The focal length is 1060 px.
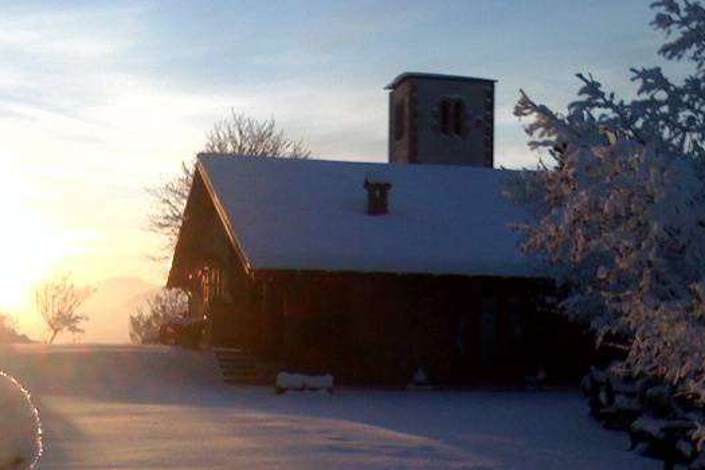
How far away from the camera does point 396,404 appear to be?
20.9 metres

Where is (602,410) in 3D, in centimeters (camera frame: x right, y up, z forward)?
(445, -312, 1862)

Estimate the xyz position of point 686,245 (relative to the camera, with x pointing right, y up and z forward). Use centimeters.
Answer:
(297, -9, 931)

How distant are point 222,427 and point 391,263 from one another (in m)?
10.2

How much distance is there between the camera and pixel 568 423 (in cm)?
1863

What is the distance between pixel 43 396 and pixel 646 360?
14301mm

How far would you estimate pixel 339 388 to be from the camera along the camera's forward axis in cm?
2474

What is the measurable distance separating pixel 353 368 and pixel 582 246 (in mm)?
15956

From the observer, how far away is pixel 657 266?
9453mm

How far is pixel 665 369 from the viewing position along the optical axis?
398 inches

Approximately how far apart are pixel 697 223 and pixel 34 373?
2047cm

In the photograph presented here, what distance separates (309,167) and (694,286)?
22.4 metres

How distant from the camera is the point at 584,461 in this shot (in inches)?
539

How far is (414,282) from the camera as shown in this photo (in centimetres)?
2596

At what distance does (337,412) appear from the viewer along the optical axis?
18643 mm

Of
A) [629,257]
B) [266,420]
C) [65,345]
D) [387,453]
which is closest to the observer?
[629,257]

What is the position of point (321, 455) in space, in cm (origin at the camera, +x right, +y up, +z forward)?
(-36, -258, 1235)

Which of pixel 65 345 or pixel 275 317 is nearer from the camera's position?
pixel 275 317

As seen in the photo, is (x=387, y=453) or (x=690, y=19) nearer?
(x=690, y=19)

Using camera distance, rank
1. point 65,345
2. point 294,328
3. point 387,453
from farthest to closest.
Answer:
point 65,345 > point 294,328 > point 387,453

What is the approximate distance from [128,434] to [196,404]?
16.9ft

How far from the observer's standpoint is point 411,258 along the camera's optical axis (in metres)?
25.1

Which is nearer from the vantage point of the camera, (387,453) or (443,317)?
(387,453)
